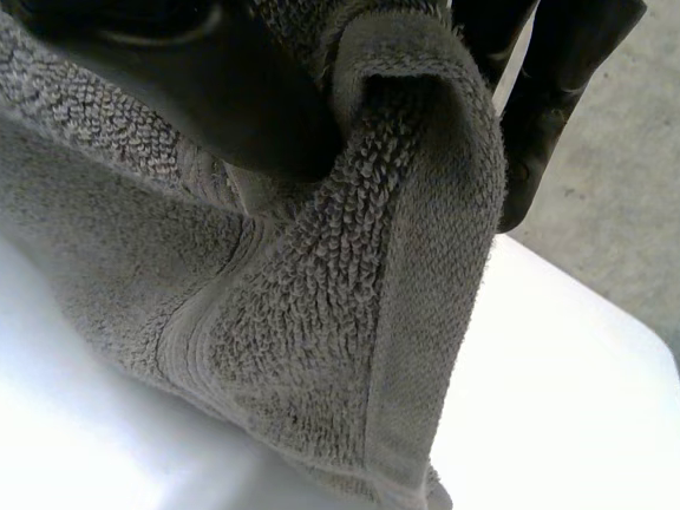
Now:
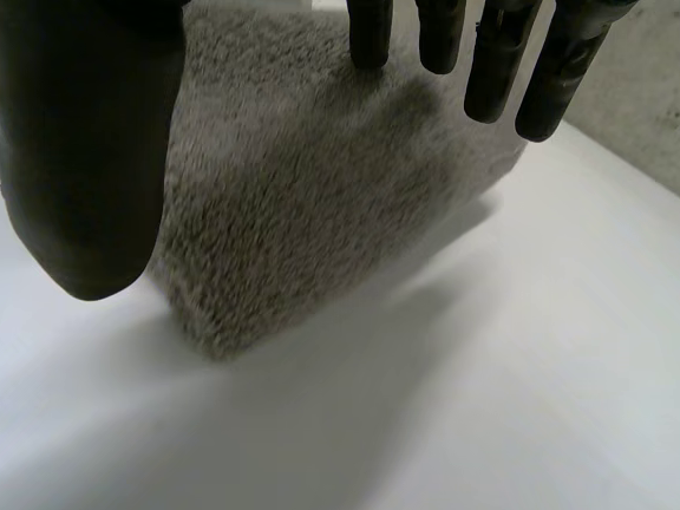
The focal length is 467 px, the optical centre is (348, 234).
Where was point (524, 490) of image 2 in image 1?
[202, 444]
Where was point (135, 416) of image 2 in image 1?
out of view
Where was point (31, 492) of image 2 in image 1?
out of view
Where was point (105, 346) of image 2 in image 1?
out of view
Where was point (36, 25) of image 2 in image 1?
on the gripper
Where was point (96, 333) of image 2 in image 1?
out of view
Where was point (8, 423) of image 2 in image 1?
out of view
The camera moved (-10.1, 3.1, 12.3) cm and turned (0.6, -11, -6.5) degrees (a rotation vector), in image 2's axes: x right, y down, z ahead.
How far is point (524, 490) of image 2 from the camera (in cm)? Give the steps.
In image 1: (202, 444)
Lens distortion: small
Without the rotation = (202, 444) rotated by (-0.6, 11, 6.5) degrees = (274, 428)
Disparity in x = 274 - 524 = -250 px
Pixels from centre = 274 - 348 = -74 px
Depth = (focal length * move right - pixels from centre * move ahead) / disparity = (467 * (-10.1) - (-74) * 12.3) / (-250) = (-4716.7 - (-910.2)) / (-250) = -3806.5 / (-250) = 15.2 cm
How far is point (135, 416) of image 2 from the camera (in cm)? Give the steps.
In image 1: out of view, so can't triangulate
Depth by eye: about 11.7 cm
